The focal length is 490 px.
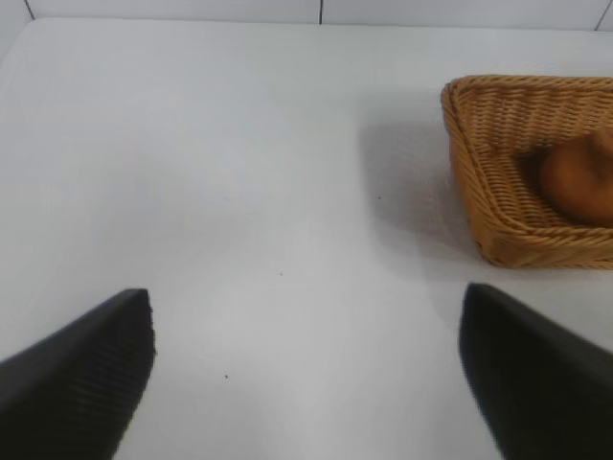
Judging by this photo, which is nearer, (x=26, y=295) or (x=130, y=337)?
(x=130, y=337)

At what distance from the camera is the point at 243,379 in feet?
1.201

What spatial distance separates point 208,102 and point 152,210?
162mm

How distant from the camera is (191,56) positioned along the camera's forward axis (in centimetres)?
61.6

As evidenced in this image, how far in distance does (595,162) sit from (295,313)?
11.14 inches

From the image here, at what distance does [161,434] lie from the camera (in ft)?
1.115

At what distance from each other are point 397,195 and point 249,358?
214 mm

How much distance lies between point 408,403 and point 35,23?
0.640 metres

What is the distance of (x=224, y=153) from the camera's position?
513mm

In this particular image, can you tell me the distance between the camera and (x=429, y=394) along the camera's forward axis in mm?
366

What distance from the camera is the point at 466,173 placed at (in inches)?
16.23

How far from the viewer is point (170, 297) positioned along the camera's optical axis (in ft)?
1.332

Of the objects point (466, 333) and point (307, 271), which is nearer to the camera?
point (466, 333)

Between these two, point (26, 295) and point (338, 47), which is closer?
point (26, 295)

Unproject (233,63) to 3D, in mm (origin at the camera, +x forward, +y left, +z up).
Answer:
(610, 97, 188)

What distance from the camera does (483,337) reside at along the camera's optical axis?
0.366 feet

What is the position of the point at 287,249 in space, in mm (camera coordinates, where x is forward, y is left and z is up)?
(441, 22, -29)

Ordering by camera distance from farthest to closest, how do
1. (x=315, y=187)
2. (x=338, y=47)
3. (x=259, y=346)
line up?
(x=338, y=47) > (x=315, y=187) > (x=259, y=346)

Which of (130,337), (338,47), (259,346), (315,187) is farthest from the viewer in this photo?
(338,47)

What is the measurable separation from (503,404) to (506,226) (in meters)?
0.287

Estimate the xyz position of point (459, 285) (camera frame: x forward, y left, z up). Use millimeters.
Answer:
(426, -126, -58)

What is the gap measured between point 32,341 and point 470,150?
0.378 metres

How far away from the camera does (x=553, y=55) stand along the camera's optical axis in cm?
65.1
